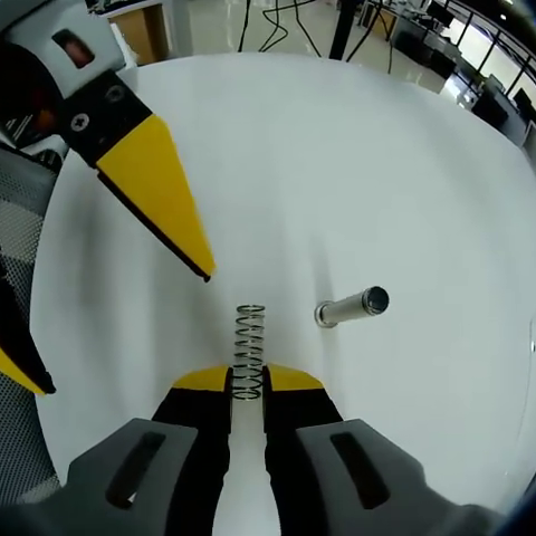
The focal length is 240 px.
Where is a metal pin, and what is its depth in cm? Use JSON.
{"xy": [370, 302], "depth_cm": 8.1}
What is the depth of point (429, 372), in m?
0.121
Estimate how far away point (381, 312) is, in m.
0.080
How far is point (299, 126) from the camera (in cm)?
18.7
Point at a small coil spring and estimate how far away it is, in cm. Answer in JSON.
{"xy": [243, 379], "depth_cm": 11.9}
